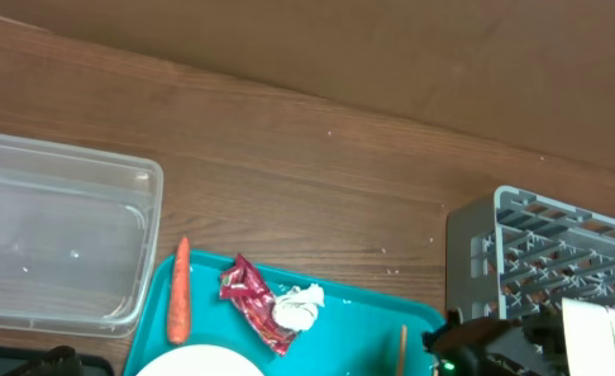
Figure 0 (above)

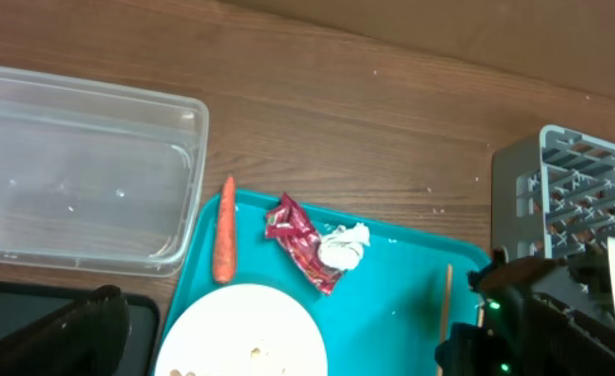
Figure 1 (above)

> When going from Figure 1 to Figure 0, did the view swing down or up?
up
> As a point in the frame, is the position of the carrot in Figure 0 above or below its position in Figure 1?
below
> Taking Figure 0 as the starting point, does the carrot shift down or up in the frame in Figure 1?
up
